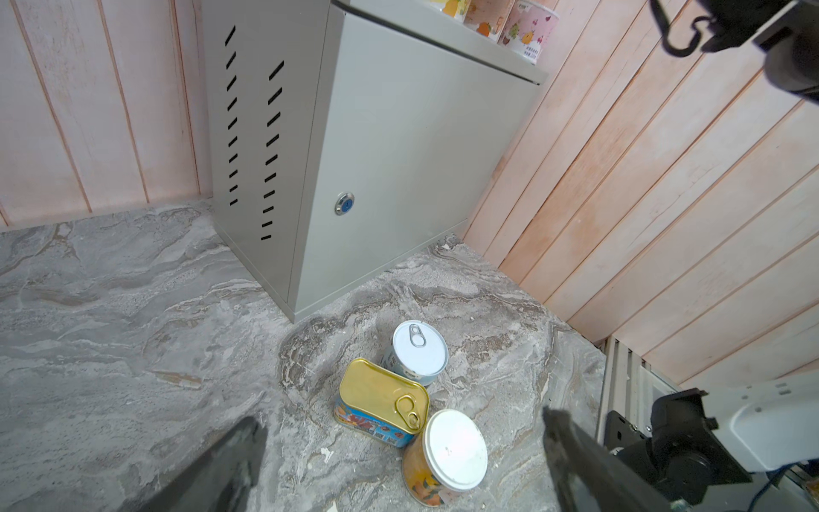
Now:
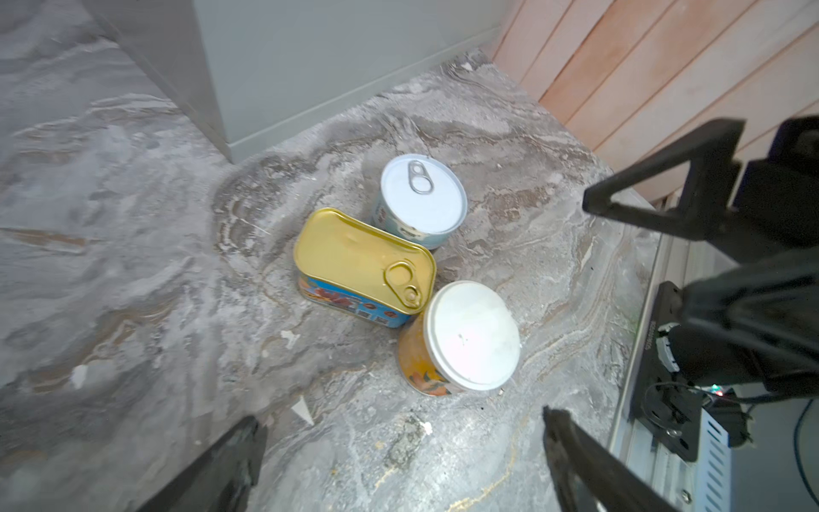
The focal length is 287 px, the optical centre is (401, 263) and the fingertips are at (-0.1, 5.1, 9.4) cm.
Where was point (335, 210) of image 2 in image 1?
[363, 358]
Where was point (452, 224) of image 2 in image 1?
[439, 368]
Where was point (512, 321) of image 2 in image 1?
[482, 439]
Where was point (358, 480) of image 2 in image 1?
out of view
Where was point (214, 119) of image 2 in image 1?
[289, 297]
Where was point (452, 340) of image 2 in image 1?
[441, 452]
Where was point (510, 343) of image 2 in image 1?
[480, 454]
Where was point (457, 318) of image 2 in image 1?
[444, 436]
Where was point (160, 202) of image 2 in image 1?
[247, 352]
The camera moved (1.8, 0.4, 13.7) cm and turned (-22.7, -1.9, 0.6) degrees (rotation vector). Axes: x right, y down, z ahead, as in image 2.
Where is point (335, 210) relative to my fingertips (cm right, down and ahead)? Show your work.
Same point in image 1: (363, 358)
Lens distortion: small
Without the rotation = (363, 358) rotated by (22.7, 1.9, -0.6) degrees = (375, 241)
Shift in x = 375 − 335 = 40 px
Pixels from centre = 375 − 401 = -26 px
Depth = (focal length × move right − pixels from centre × move ahead) / shift = (287 × 1.8 − (-26) × 13.7) / 40 = (516.6 − (-356.2)) / 40 = 872.8 / 40 = 21.8 cm
Right of the camera ≈ -5.0 cm
Down from the camera ≈ -3.8 cm
From the fingertips = (right, down, depth) − fingertips = (-5.0, -3.8, 21.8) − (-0.1, 5.1, 9.4) = (-4.9, -8.9, 12.4) cm
Between the fingers? no
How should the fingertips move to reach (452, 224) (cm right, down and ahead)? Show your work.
Same point in image 1: (439, 368)
Lens distortion: small, but non-square pixels can throw off triangulation
Estimated depth ≈ 23.3 cm
Right of the camera ≈ 4.2 cm
Down from the camera ≈ -3.0 cm
From the fingertips = (right, down, depth) − fingertips = (4.2, -3.0, 23.3) − (-0.1, 5.1, 9.4) = (4.3, -8.1, 13.9) cm
Between the fingers? no
